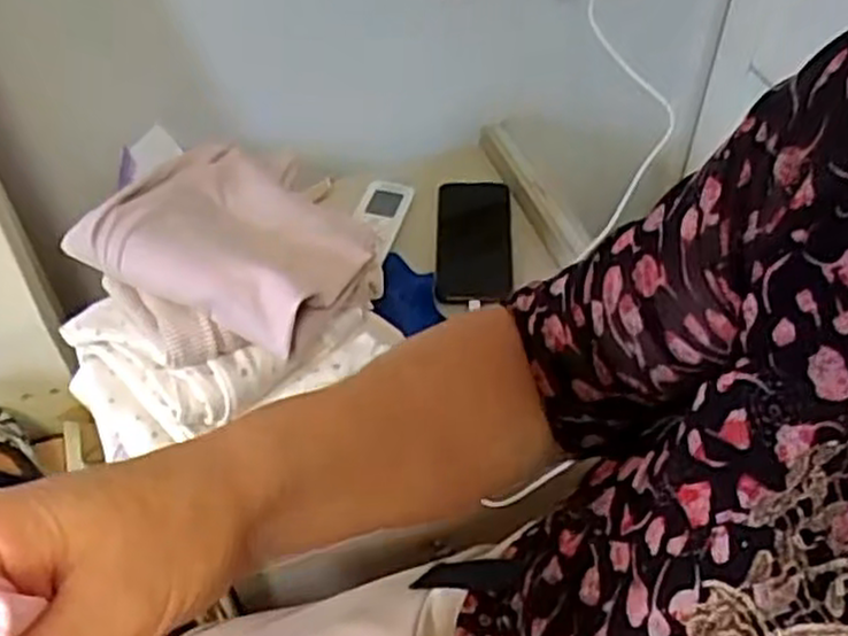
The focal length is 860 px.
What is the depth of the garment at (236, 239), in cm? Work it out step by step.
Edges: (120, 190), (335, 303)
True size across the view: about 19.2 cm
Size in pixels = sqrt((335 - 120)^2 + (303 - 190)^2) = 243 px
Depth = focal length * true size / size in pixels = 860 * 19.2 / 243 = 68.0 cm
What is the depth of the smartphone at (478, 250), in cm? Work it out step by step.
Edges: (466, 182), (466, 303)
True size across the view: about 14.1 cm
Size in pixels = 303 - 182 = 121 px
Depth = focal length * true size / size in pixels = 860 * 14.1 / 121 = 100.2 cm
